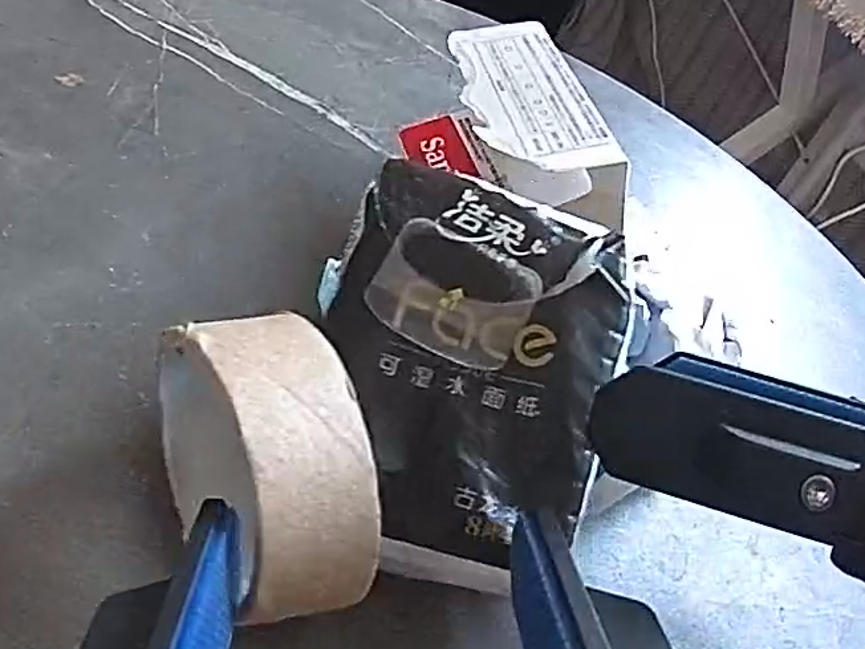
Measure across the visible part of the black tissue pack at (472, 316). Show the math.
Real size ≈ 6.8 cm
Opposite edges: (412, 545), (506, 193)
Apparent size = √((506 - 412)² + (545 - 193)²) = 364 px
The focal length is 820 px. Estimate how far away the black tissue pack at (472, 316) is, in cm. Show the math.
Distance from the camera = focal length · real size / apparent size = 820 · 6.8 / 364 = 15.3 cm
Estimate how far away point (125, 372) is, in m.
0.17
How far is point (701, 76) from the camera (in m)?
1.45
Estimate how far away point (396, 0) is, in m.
0.35
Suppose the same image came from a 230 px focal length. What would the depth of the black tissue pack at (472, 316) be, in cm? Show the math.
Distance from the camera = focal length · real size / apparent size = 230 · 6.8 / 364 = 4.3 cm
